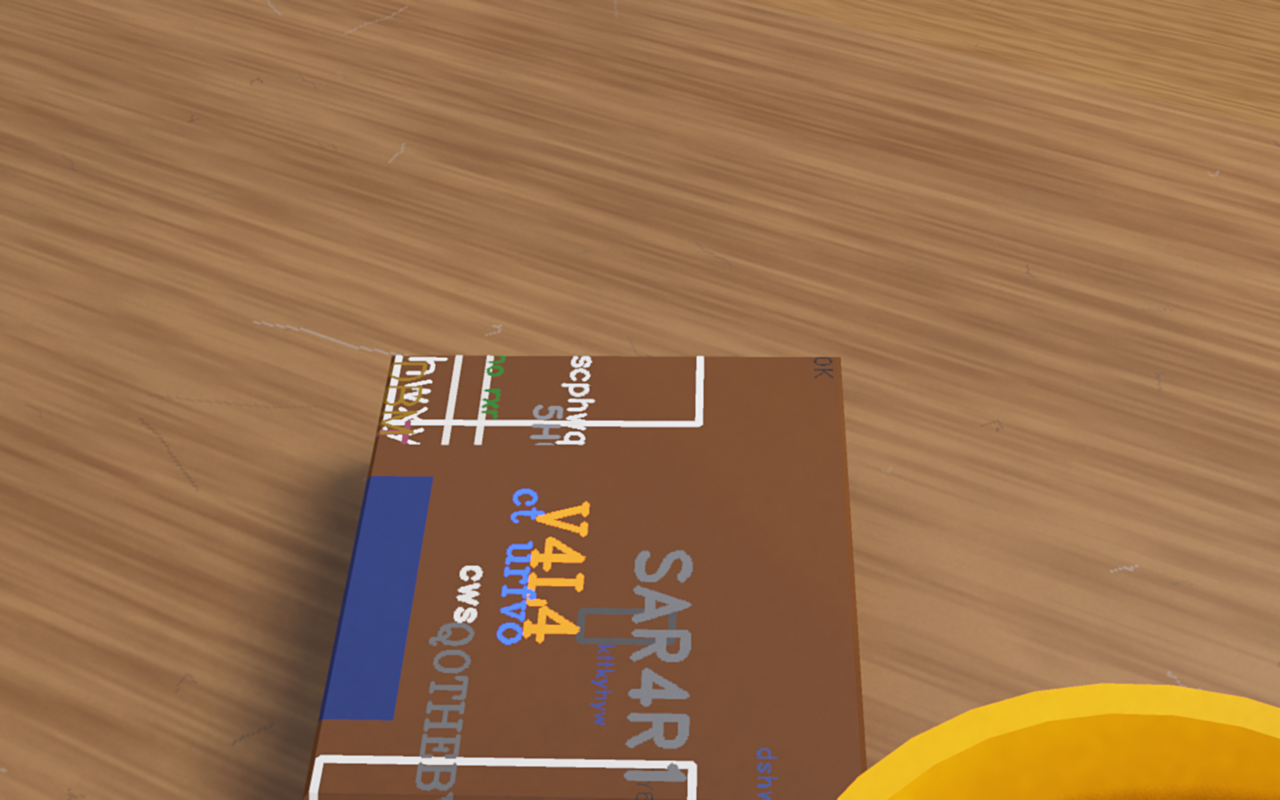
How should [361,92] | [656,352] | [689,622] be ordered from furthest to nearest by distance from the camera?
[361,92], [656,352], [689,622]

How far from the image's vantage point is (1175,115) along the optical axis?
1.143 feet

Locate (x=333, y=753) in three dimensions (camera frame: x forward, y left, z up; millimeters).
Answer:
(218, 40, -47)

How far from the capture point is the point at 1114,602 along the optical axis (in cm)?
26.2

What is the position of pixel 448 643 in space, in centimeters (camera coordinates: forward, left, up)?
(23.0, 2.7, -3.4)

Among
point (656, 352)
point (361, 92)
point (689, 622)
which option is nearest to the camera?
point (689, 622)

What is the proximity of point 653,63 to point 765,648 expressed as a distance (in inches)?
7.01

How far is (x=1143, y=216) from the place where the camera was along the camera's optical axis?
12.85 inches

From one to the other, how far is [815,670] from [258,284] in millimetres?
149

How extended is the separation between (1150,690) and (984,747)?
0.050 feet

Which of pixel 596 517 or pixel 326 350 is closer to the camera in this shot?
pixel 596 517

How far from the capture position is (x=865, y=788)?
0.442 ft

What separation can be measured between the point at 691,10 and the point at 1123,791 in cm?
26.7

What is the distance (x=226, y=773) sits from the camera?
0.246 m

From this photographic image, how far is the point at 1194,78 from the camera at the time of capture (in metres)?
1.423

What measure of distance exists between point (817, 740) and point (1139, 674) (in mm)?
64

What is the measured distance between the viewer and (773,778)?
213mm

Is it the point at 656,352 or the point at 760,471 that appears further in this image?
the point at 656,352

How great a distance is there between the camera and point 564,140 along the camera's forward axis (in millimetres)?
349

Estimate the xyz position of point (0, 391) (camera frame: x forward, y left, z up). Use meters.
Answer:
(0.303, 0.117, 0.002)

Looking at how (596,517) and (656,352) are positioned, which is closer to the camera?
(596,517)

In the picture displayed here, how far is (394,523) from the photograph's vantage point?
9.65 inches
